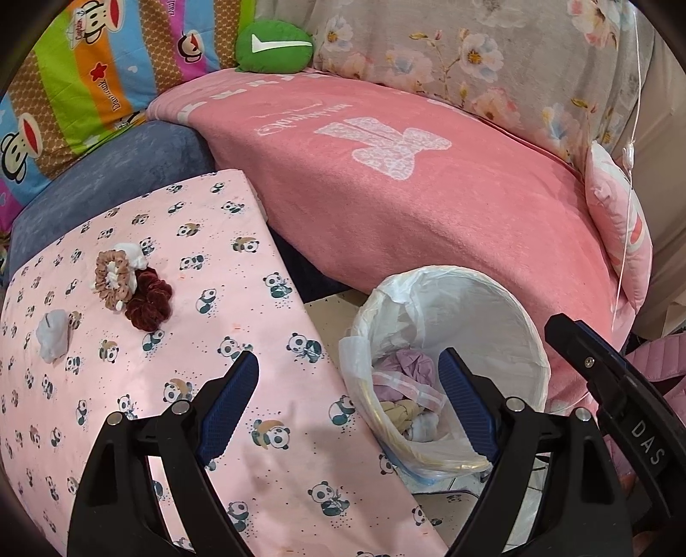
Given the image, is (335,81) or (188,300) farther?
(335,81)

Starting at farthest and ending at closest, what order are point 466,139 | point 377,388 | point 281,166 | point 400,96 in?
1. point 400,96
2. point 466,139
3. point 281,166
4. point 377,388

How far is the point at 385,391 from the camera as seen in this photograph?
1.261 feet

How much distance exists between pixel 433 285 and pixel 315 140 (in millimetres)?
315

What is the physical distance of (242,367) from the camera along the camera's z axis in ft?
0.324

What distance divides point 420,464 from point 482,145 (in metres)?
0.675

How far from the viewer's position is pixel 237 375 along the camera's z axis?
0.094m

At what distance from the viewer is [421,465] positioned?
179 mm

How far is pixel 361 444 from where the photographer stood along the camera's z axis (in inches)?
7.82

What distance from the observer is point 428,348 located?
1.476ft

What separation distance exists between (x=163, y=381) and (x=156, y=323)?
0.066 m

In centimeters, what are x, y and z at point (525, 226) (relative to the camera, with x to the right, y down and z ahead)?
(29.6, -9.0, 36.5)

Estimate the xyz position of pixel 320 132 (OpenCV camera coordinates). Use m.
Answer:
(-0.055, -0.278, 0.438)

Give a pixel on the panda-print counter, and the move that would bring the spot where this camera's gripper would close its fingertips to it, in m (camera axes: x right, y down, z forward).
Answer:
(240, 300), offset (-0.117, -0.013, 0.138)

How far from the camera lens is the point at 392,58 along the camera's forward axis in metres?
0.704

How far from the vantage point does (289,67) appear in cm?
82.3

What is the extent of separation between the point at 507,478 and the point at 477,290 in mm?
318

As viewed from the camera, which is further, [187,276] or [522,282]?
[522,282]
